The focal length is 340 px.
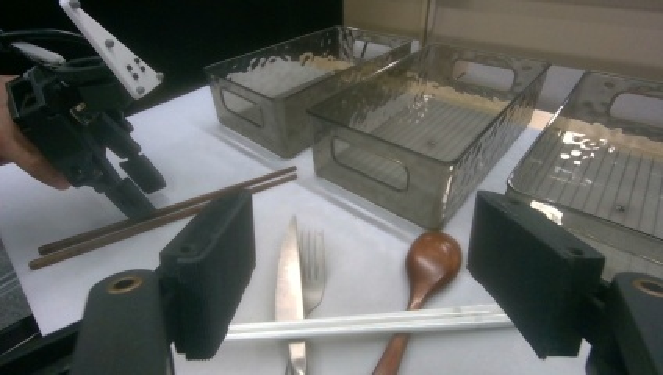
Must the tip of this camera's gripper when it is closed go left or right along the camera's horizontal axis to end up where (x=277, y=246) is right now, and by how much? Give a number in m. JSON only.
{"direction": "left", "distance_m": 0.056}

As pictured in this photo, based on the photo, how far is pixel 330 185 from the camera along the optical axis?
0.361m

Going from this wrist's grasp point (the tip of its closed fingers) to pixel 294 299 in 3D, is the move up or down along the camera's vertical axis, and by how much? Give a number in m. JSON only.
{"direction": "down", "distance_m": 0.072}

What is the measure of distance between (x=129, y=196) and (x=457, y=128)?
373 mm

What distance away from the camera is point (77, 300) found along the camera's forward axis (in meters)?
0.269

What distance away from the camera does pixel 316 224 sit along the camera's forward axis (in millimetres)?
318

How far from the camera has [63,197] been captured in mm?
371

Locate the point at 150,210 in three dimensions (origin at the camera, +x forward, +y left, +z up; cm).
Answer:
(31.8, 16.9, -2.1)

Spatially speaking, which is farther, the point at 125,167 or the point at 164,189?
the point at 164,189

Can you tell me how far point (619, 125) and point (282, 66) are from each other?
0.441 metres

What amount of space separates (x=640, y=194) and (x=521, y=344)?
22.2cm

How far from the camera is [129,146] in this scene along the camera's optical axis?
0.327 meters

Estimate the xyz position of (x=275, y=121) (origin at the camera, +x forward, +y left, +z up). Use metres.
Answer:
(0.370, 0.060, 0.073)

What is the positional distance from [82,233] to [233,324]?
201mm

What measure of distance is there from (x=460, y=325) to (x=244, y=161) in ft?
0.943

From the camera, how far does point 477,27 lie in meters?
0.731

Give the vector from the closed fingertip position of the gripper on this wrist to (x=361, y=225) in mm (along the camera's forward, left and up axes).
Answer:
(201, -20, -28)

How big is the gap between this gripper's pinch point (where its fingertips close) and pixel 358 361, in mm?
152

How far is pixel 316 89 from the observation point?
38.1 centimetres

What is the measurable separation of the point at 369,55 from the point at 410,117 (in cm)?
16.6

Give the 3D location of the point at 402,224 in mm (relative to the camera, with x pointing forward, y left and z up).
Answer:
(311, -65, -33)

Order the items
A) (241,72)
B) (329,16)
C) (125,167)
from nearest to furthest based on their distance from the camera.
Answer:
(125,167), (241,72), (329,16)

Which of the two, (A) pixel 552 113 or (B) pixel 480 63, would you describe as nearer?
(B) pixel 480 63

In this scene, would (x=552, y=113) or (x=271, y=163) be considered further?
(x=552, y=113)

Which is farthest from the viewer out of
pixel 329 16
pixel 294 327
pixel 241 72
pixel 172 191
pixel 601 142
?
pixel 329 16

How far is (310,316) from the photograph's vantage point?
0.808ft

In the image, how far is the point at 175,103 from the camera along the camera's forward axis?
21.09 inches
